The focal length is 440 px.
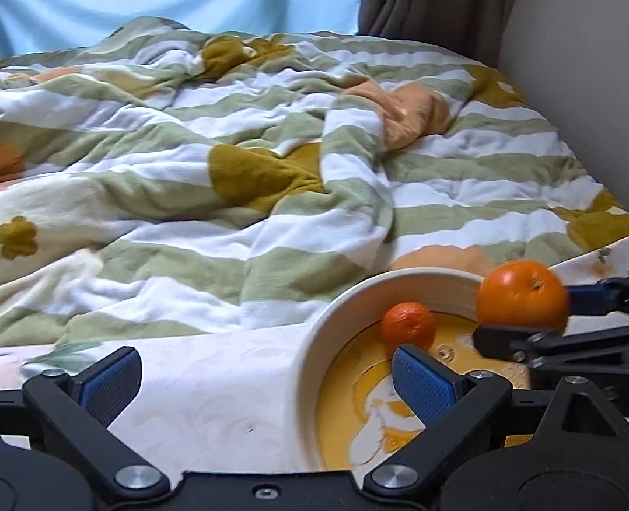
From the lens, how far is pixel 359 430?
0.790 feet

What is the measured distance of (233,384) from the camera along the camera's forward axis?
0.848 feet

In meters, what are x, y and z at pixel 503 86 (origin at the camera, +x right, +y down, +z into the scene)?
(0.488, -0.422, 0.973)

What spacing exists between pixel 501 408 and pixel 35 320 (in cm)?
55.0

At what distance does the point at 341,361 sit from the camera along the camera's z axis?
0.879 ft

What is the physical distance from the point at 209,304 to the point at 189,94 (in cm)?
54.1

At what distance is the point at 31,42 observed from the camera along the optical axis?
3.387ft

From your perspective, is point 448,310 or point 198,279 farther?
point 198,279

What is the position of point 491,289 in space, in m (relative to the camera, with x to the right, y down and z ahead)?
(0.098, 0.018, 0.226)

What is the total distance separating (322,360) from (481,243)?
1.298ft

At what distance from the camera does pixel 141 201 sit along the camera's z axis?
0.58m

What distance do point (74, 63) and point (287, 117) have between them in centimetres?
55.9

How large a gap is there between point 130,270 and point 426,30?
116.2cm

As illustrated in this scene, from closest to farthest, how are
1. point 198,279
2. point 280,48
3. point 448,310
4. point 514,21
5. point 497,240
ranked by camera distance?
point 448,310 < point 198,279 < point 497,240 < point 280,48 < point 514,21

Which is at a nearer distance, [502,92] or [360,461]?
[360,461]

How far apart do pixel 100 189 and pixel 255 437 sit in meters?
0.46

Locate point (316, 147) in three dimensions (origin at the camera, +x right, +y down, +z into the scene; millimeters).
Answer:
(5, -179, 710)

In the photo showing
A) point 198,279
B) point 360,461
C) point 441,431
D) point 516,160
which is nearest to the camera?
point 441,431

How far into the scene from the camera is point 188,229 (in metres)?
0.59

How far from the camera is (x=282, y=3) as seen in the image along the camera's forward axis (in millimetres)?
1206

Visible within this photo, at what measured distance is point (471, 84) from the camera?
929 millimetres

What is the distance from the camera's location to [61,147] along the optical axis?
637mm

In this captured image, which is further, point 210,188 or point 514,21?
point 514,21
